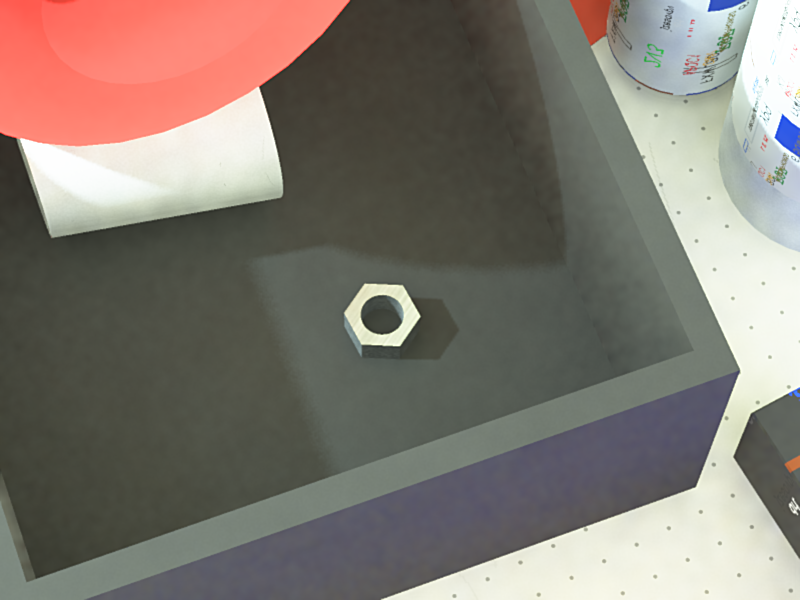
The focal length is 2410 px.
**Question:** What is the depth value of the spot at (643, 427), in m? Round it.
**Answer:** 0.83 meters.

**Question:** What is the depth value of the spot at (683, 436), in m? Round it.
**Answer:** 0.86 meters.

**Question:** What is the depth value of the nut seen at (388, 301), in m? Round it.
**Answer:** 0.94 meters.

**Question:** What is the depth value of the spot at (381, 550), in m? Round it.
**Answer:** 0.85 meters.

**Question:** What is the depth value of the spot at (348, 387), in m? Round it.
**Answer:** 0.94 meters.

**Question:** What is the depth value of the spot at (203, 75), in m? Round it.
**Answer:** 0.87 meters.

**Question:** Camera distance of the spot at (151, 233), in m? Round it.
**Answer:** 0.96 meters.

